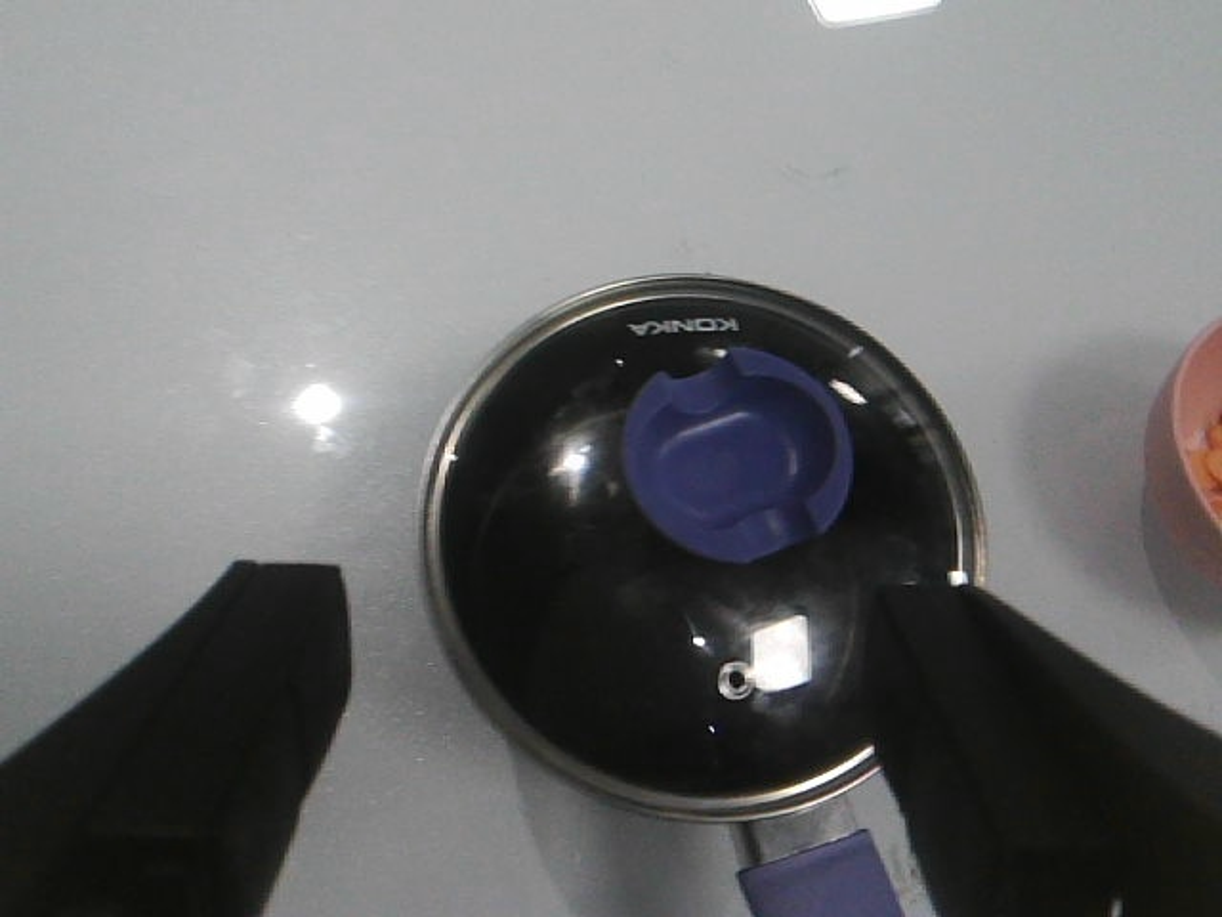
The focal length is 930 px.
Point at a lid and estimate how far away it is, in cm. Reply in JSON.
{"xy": [680, 679], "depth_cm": 26.0}
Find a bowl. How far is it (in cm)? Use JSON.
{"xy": [1186, 409], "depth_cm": 37.1}
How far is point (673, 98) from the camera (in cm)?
47.2
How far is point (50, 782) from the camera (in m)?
0.07
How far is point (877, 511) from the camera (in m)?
0.29
